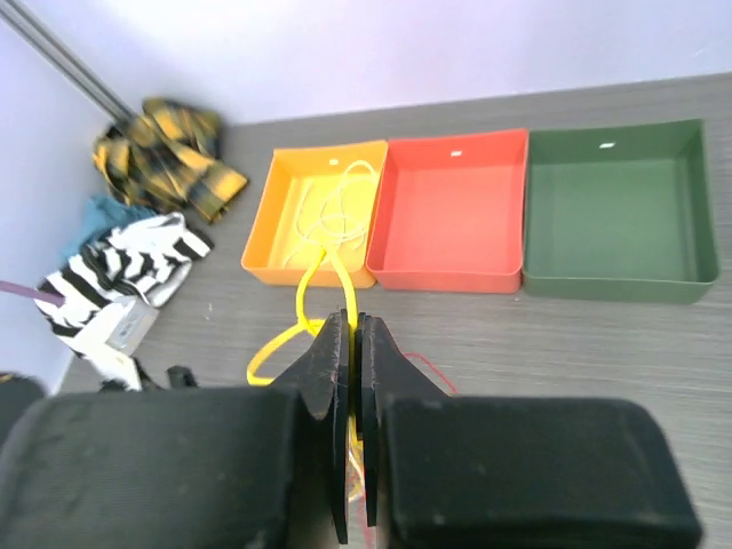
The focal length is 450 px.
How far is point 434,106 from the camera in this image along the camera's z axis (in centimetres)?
70.8

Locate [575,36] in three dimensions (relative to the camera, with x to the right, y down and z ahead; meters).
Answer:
(0.266, -0.304, 0.566)

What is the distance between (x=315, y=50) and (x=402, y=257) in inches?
13.33

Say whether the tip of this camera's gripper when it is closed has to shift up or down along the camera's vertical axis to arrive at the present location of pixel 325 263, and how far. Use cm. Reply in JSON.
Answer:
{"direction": "up", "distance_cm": 3.2}

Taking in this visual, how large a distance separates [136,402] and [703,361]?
549mm

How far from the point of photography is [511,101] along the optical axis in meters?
0.66

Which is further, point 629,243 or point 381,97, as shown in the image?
point 381,97

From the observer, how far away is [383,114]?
73.5 cm

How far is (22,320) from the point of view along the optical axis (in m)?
0.72

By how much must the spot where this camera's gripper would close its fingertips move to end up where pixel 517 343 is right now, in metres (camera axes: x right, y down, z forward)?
(0.174, 0.062, 0.362)

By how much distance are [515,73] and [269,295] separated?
47.5cm

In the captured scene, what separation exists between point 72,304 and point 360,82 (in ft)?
1.82

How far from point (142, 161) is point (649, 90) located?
0.75 meters

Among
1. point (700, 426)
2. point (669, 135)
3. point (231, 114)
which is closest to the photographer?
point (700, 426)

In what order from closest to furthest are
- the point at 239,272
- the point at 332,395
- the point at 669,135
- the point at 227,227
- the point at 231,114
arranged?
the point at 332,395 < the point at 669,135 < the point at 239,272 < the point at 227,227 < the point at 231,114

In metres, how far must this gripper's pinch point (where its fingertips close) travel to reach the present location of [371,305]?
0.44

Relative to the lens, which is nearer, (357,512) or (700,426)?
(357,512)

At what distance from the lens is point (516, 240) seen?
0.56 metres

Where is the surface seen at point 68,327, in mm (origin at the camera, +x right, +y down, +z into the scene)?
(-458, 82, 678)

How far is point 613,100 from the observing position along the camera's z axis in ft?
2.00

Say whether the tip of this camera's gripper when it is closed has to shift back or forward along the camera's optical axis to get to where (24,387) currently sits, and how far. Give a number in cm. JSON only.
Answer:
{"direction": "forward", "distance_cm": 11.2}

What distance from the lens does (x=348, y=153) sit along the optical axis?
0.65m

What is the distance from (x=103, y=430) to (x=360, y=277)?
0.54m

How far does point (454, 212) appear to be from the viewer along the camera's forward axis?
61.0 centimetres

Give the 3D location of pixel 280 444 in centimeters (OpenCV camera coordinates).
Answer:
(-0.7, 1.4, 3.8)

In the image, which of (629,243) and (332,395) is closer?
(332,395)

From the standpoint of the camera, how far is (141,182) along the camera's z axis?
72.7 centimetres
